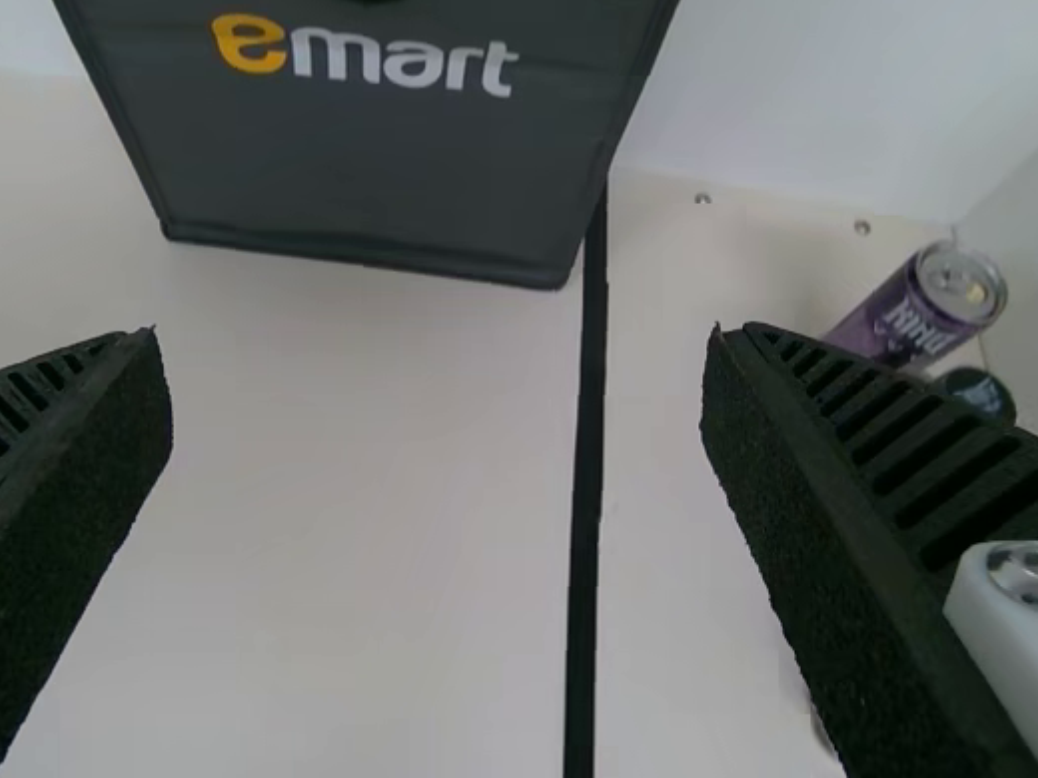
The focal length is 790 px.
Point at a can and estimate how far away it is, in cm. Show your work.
Pixel: (921, 308)
Opposite edges: (888, 279), (952, 350)
Span in pixels = √((952 − 888)² + (350 − 279)²) = 96 px
Real span ≈ 5.3 cm
Depth = focal length × real span / span in pixels = 790 × 5.3 / 96 = 43.6 cm
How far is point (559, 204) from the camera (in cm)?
50.1
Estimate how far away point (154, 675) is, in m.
0.422
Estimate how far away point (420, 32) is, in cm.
38.1
